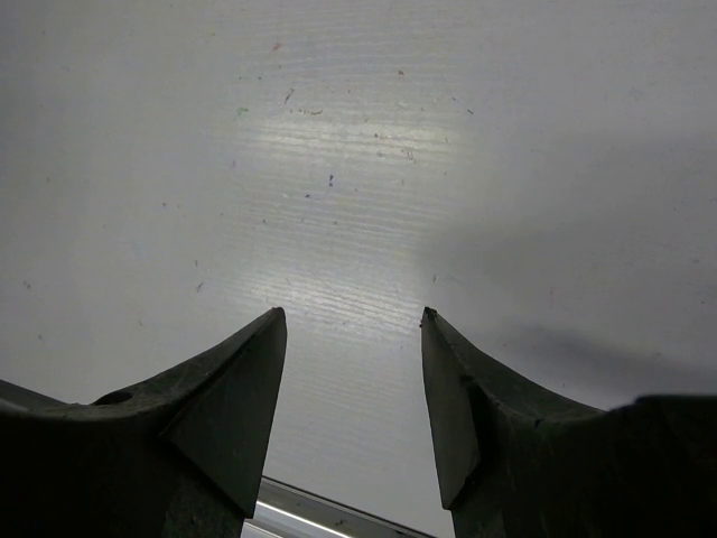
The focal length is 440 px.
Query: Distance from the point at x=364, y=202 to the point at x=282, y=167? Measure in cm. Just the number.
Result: 5
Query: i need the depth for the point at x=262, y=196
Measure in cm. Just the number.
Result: 25
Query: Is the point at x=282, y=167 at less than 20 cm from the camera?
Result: No.
